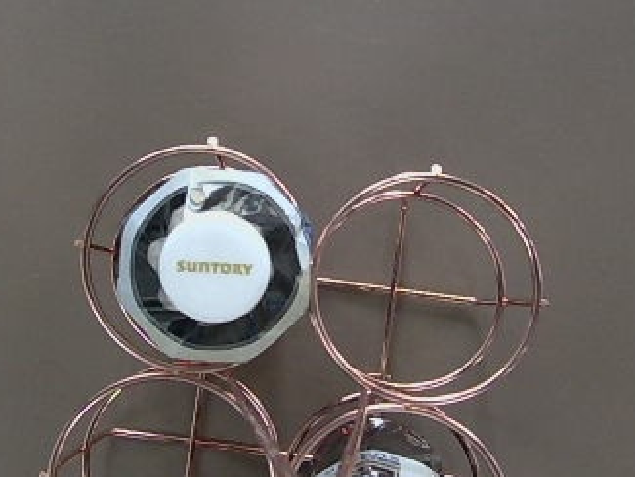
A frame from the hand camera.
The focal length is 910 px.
Question: Could you check if the white cap seen at (213, 268) is closer to the camera than 40 centimetres? Answer yes or no.
Answer: yes

Question: Under 100 centimetres from the camera, the surface at (323, 204)? Answer yes or no.
Answer: yes

Question: In this picture, how far from the camera is the surface at (634, 112)?
Answer: 46.9 centimetres

